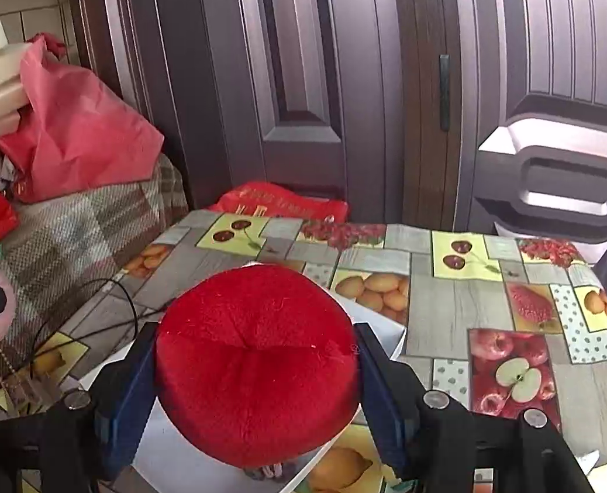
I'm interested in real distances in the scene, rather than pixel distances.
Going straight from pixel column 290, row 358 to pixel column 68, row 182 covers 65.3 centimeters.
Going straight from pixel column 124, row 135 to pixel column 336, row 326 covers 65.8 centimeters.
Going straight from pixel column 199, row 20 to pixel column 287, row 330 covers 92.9 centimeters.
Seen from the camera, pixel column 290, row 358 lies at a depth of 9.3 centimeters.
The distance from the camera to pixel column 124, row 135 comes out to 60.7 centimeters.
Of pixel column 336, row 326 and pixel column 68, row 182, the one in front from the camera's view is pixel column 336, row 326.
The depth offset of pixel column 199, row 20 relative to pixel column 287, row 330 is 66.3 centimeters.
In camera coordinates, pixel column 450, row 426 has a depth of 6.7 centimeters.
